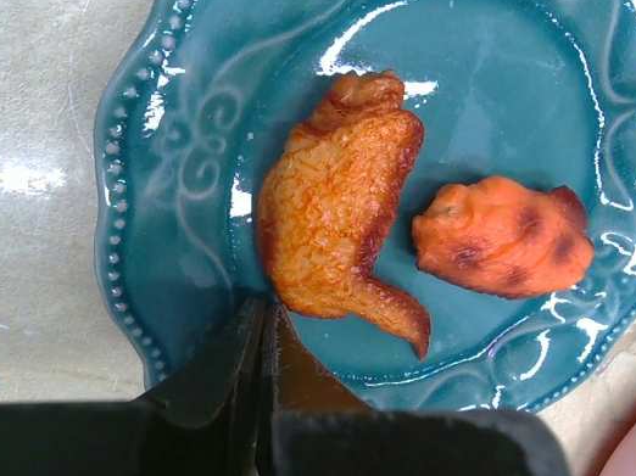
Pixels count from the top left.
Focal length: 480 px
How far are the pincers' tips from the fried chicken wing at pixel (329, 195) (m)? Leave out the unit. 0.044
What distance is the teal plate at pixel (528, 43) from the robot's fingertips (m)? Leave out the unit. 0.117
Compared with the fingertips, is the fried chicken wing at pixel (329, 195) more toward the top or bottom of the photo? top
